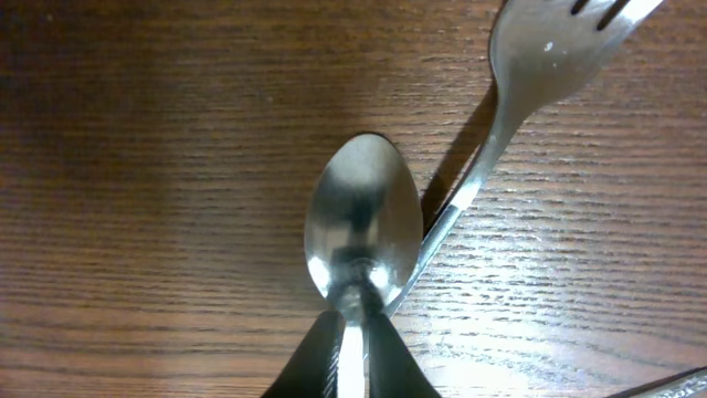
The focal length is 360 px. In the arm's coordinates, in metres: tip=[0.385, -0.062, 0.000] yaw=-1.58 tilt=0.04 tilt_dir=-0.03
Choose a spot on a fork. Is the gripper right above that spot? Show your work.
Fork: pixel (542, 55)
Spot straight below the gripper: (349, 325)
Error right in the image ~ 0.040 m
Error up in the image ~ 0.067 m
Image right, in the arm's axes = (cos(yaw), sin(yaw)) = (cos(-1.58), sin(-1.58)) = (-0.009, -1.000)
Image up, in the arm's axes = (-sin(yaw), cos(yaw)) = (1.000, -0.009)
Move = error right * image right + error up * image up = 0.040 * (-0.009, -1.000) + 0.067 * (1.000, -0.009) = (0.067, -0.041) m
Goal = tip + move = (0.385, -0.062) + (0.067, -0.041) = (0.452, -0.103) m
Distance to move = sqrt(0.067**2 + (-0.041)**2) = 0.079 m
Lined up (within 0.02 m)? 0.079 >= 0.02, so no
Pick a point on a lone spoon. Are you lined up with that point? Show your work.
Lone spoon: pixel (365, 226)
Spot straight below the gripper: (349, 325)
Error right in the image ~ 0.003 m
Error up in the image ~ 0.029 m
Image right, in the arm's axes = (cos(yaw), sin(yaw)) = (cos(-1.58), sin(-1.58)) = (-0.009, -1.000)
Image up, in the arm's axes = (-sin(yaw), cos(yaw)) = (1.000, -0.009)
Move = error right * image right + error up * image up = 0.003 * (-0.009, -1.000) + 0.029 * (1.000, -0.009) = (0.029, -0.003) m
Goal = tip + move = (0.385, -0.062) + (0.029, -0.003) = (0.414, -0.065) m
Distance to move = sqrt(0.029**2 + (-0.003)**2) = 0.029 m
Lined up (within 0.02 m)? 0.029 >= 0.02, so no
